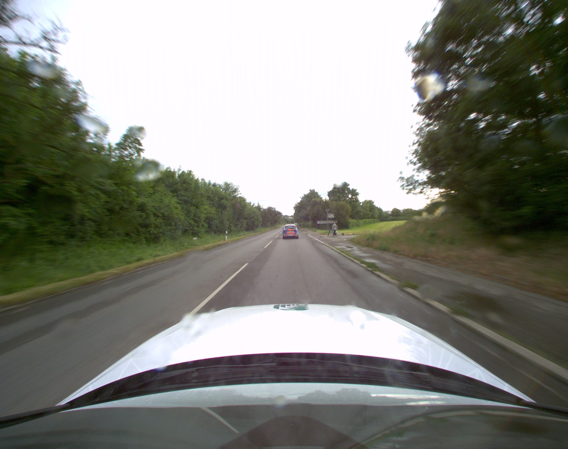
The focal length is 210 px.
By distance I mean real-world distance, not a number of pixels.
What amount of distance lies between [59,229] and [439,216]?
59.3ft

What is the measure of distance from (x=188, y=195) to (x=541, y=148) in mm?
23693

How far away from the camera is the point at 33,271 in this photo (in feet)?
24.4

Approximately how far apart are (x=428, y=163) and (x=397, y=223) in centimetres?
747

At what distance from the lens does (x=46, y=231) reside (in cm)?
872

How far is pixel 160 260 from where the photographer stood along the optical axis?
10002 millimetres

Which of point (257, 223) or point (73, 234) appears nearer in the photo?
point (73, 234)

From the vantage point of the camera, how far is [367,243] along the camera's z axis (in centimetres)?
1316

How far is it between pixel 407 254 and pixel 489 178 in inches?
156

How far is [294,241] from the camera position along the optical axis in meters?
19.3

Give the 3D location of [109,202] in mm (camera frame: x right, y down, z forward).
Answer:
(-10020, -1156, 11921)

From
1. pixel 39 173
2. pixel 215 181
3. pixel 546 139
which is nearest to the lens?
pixel 546 139

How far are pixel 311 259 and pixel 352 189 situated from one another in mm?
64339

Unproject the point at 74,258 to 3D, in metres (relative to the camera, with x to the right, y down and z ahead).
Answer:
(-9.43, 1.52, 9.37)

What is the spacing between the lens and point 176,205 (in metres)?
19.1

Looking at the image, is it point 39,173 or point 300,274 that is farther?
point 39,173

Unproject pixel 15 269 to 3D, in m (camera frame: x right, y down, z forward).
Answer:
(-9.63, 1.61, 7.51)

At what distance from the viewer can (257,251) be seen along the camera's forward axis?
40.1 ft

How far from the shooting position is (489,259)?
5746 millimetres

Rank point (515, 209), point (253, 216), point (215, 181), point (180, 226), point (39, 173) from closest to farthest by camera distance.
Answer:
point (515, 209) → point (39, 173) → point (180, 226) → point (215, 181) → point (253, 216)

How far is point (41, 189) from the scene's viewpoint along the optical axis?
27.9 ft

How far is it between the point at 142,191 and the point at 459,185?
17866 millimetres

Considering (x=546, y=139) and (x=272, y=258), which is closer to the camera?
(x=546, y=139)
